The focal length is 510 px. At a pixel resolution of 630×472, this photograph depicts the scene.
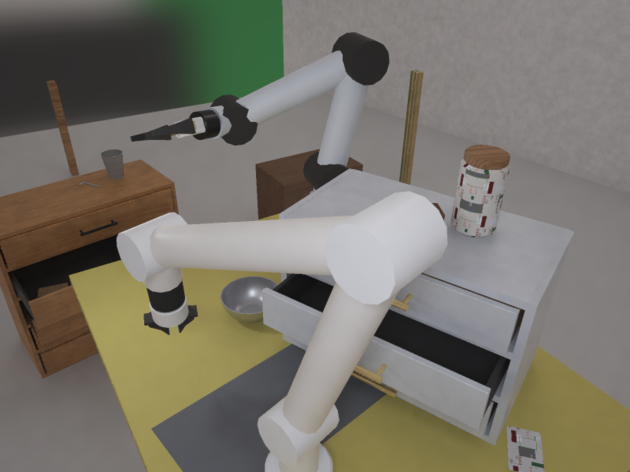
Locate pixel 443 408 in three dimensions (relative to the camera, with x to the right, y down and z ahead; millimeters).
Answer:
(191, 256, 763)

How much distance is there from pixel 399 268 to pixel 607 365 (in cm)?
223.6

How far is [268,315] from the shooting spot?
911 millimetres

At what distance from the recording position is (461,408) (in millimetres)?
742

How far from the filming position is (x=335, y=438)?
33.60 inches

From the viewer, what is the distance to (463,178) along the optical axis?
804 mm

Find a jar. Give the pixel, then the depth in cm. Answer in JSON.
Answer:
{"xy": [479, 190], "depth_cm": 79.1}

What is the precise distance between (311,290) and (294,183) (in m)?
1.600

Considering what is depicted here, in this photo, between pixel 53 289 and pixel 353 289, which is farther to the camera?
pixel 53 289

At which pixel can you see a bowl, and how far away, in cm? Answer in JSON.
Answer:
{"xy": [246, 298], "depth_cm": 114.8}

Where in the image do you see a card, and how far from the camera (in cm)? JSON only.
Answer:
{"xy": [524, 450], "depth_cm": 83.7}

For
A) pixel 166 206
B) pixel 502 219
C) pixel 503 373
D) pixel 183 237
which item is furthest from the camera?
pixel 166 206

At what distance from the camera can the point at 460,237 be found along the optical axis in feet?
2.750

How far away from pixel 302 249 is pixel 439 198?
51.5cm

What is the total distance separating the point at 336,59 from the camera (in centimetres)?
118.7

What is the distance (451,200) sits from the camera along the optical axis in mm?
949

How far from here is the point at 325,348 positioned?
1.815ft

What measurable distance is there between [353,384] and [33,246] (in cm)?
145.4

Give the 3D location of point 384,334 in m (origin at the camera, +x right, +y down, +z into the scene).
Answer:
(0.123, 0.175, 0.909)

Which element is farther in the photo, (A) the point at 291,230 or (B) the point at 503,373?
(B) the point at 503,373
